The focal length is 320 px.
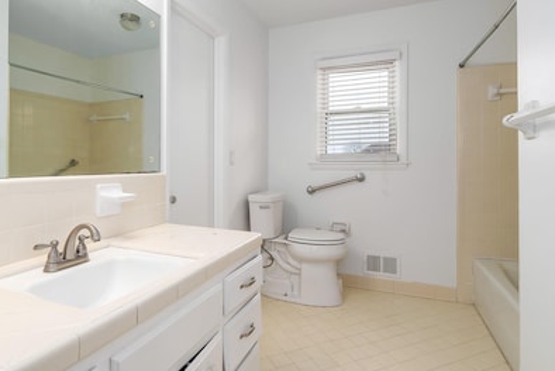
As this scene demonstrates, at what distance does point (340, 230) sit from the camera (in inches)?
107

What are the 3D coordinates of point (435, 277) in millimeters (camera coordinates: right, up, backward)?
(1192, -680, -2573)

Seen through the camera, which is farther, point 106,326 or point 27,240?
point 27,240

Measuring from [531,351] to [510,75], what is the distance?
6.52 ft

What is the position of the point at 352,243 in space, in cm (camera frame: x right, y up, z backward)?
(61, -46, -274)

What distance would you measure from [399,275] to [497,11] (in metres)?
2.08

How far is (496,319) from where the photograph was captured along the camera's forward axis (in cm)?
199

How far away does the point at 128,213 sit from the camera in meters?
1.30

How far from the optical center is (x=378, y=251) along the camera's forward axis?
8.81 ft

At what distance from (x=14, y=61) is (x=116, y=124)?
0.42 metres

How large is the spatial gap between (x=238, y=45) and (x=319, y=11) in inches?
30.2

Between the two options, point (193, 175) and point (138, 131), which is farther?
point (193, 175)

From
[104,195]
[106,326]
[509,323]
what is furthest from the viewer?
[509,323]

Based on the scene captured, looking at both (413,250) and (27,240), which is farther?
(413,250)

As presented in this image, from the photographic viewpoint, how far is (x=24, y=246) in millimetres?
916

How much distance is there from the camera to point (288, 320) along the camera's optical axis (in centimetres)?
219

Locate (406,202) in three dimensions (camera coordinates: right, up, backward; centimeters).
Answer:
(100, -12, -260)

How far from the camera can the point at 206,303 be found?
3.07 feet

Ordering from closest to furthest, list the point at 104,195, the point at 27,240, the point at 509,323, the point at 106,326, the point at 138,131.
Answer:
the point at 106,326 < the point at 27,240 < the point at 104,195 < the point at 138,131 < the point at 509,323

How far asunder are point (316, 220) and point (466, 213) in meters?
1.12

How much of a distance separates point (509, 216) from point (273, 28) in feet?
7.80

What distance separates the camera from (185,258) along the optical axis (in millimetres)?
1001

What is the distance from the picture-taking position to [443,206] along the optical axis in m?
2.53
